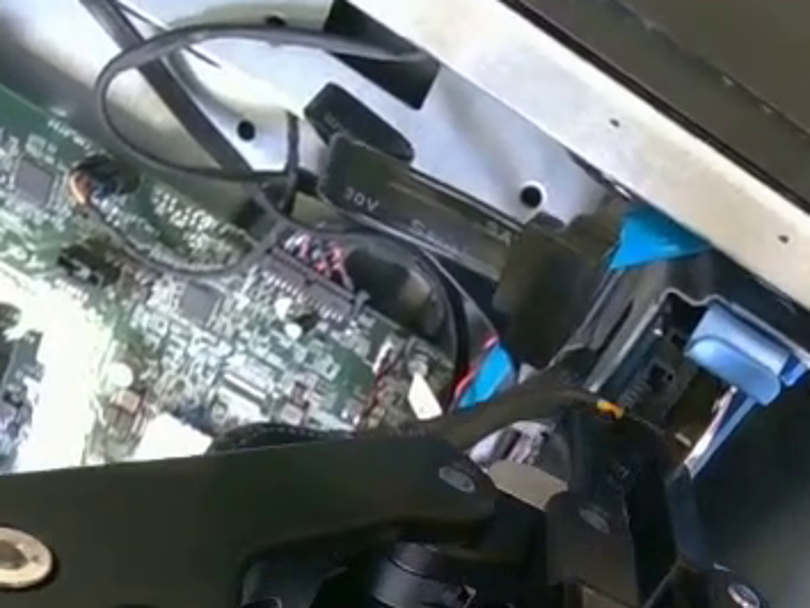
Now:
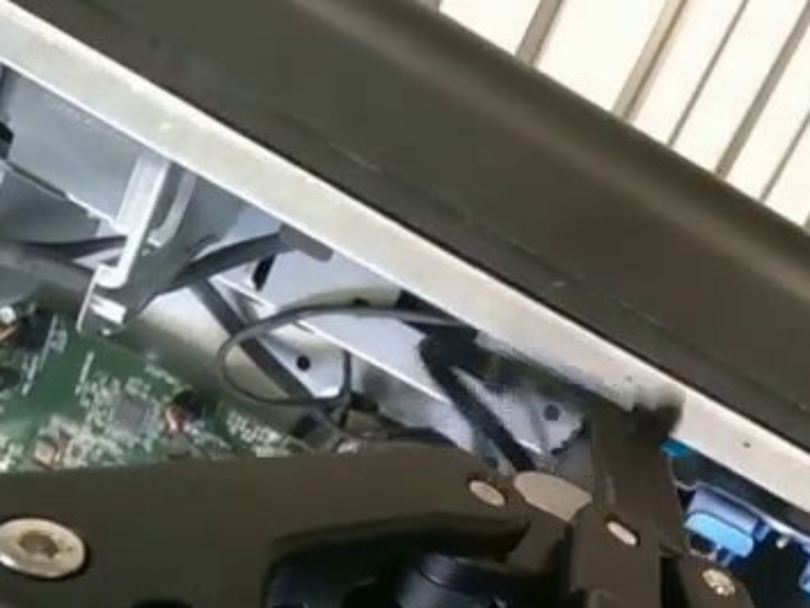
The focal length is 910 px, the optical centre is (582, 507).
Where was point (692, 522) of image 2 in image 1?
[698, 351]
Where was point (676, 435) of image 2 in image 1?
[684, 218]
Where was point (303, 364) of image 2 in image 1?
[245, 132]
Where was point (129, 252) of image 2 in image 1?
out of view
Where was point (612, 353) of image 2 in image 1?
[591, 79]
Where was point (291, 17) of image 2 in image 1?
out of view
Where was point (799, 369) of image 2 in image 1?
out of view
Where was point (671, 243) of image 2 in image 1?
out of view
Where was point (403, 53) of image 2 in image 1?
out of view
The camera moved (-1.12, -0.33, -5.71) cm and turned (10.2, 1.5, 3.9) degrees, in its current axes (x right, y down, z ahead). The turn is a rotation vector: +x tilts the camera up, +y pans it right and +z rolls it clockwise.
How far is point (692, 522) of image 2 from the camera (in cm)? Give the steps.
Match in image 1: (698, 351)
Lens distortion: small
With the camera's turn undone = (698, 351) rotated by (-10.2, -1.5, -3.9) degrees = (667, 508)
Parallax in x = 667 - 692 = -25 px
Pixels from centre = 667 - 582 = 85 px
Depth = (focal length × move right - pixels from centre × move ahead) / parallax = (910 × (-1.12) - 85 × (-5.71)) / (-25) = (-1019.2 - (-485.35)) / (-25) = -533.85 / (-25) = 21.4 cm
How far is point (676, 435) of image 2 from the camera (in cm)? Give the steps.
Match in image 1: (684, 218)
Lens distortion: small
With the camera's turn undone = (684, 218) rotated by (-10.2, -1.5, -3.9) degrees = (643, 384)
Parallax in y = 384 - 435 = -51 px
Pixels from centre = 384 - 507 = -123 px
Depth = (focal length × move down - pixels from centre × move ahead) / parallax = (910 × (-0.33) - (-123) × (-5.71)) / (-51) = (-300.3 - 702.33) / (-51) = -1002.63 / (-51) = 19.7 cm
